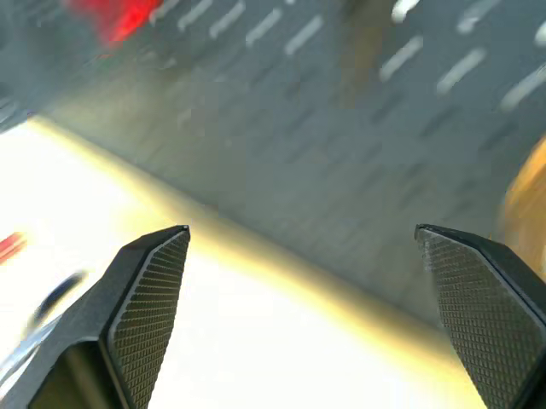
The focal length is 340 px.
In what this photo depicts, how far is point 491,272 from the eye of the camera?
0.070 meters

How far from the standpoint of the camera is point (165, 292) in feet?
0.271

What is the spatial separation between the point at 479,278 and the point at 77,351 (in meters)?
0.082

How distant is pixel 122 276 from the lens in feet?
0.226

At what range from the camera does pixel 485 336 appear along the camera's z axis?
72mm

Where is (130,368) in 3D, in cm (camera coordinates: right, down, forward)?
(-2.6, 3.2, 6.4)

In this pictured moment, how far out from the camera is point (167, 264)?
0.085 m

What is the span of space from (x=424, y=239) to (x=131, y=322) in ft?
0.275

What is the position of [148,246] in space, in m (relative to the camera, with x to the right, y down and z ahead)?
(-0.028, 0.010, 0.078)

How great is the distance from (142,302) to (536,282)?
0.080m

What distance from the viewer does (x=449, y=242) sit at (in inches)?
3.45

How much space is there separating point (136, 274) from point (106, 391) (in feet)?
0.071

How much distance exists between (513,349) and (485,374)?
1.3 centimetres

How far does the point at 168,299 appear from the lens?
0.282 ft

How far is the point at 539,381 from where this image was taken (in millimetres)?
59

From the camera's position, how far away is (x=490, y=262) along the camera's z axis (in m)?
0.072

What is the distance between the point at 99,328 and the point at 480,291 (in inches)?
3.09

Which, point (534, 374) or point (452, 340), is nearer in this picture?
point (534, 374)

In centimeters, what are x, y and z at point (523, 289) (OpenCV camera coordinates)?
(5.0, 1.7, 6.5)
